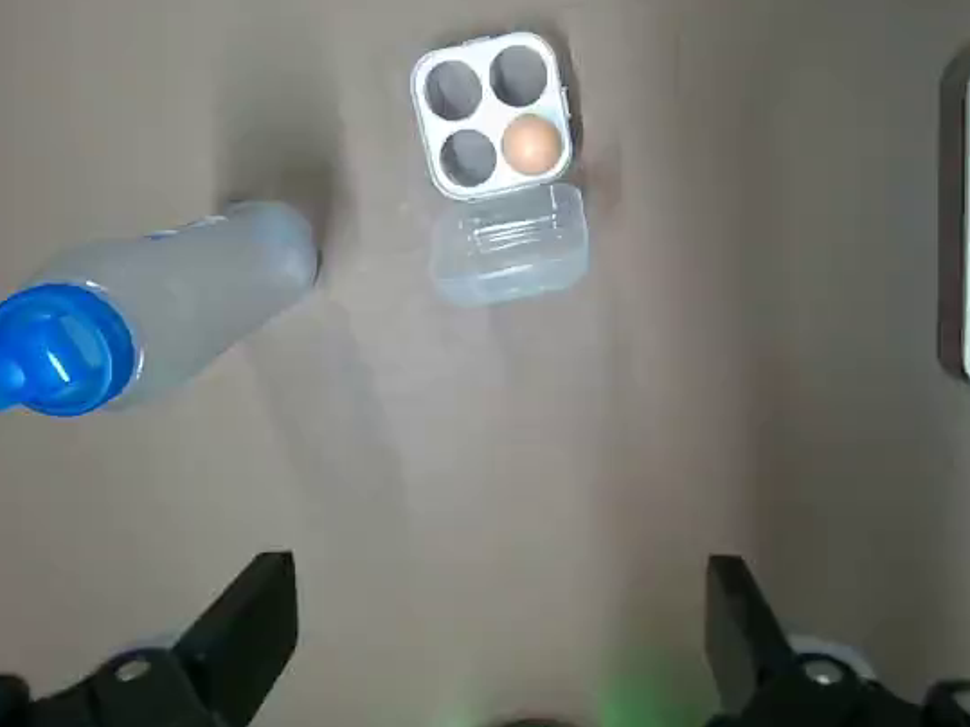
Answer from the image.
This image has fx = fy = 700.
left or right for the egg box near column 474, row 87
Looks like left.
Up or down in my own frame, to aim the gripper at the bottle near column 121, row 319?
Move up.
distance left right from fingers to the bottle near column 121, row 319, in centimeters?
Around 20cm left.
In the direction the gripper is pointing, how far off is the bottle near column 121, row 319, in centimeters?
Something like 18cm.
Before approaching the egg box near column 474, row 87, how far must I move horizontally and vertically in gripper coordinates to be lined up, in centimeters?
Shift 5cm left and 19cm up.
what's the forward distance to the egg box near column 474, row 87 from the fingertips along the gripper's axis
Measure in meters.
Estimated 0.37m.
